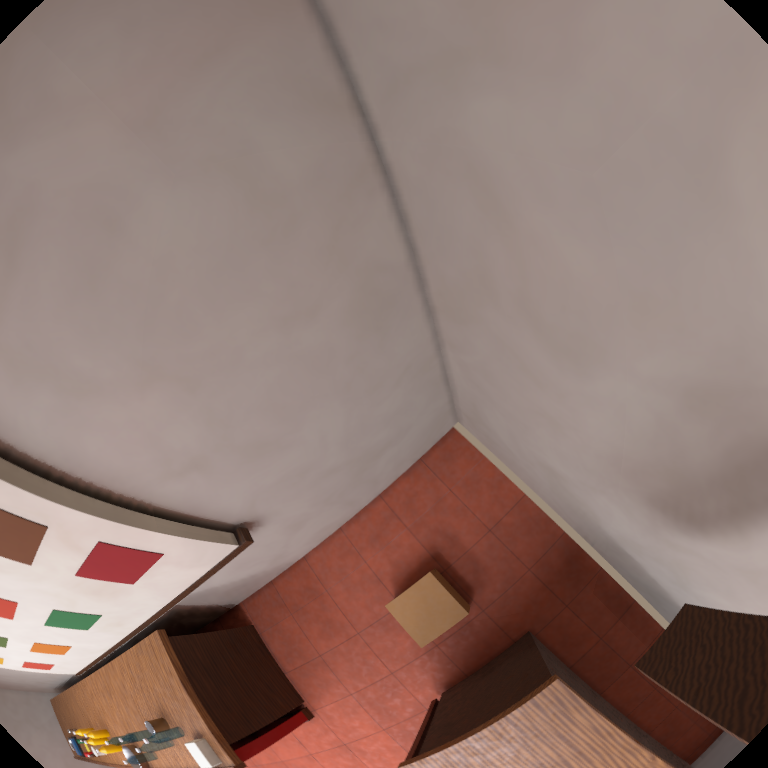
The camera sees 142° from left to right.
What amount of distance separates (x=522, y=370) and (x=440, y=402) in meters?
0.867

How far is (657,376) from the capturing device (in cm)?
43.8

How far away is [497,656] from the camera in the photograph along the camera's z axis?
4.222 feet

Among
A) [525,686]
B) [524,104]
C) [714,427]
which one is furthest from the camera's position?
[525,686]

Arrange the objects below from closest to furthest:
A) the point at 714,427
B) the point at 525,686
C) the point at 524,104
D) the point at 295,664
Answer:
the point at 524,104 < the point at 714,427 < the point at 525,686 < the point at 295,664

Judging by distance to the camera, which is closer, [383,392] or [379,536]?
[383,392]

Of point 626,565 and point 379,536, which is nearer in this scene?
point 626,565

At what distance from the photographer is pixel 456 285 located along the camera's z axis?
0.881 metres

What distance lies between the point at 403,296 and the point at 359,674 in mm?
2325

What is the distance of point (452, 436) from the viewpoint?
2121mm

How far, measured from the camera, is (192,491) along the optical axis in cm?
93.7

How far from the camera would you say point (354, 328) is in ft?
3.252

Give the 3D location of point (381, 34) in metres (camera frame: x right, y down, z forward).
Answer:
(-0.005, -0.644, 0.303)

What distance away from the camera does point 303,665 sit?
5.055ft

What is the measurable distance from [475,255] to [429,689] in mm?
2359

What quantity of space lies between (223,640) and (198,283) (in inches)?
89.59

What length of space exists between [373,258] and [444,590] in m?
1.688

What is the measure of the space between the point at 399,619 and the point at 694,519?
1.569m

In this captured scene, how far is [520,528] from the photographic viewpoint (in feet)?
5.497

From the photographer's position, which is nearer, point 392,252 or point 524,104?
point 524,104

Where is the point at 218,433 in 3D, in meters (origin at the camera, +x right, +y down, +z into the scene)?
(-0.526, 0.157, 0.878)

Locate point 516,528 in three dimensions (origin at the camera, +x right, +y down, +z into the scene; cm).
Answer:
(83.8, 91.3, 168.4)

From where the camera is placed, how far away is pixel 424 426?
5.987 feet
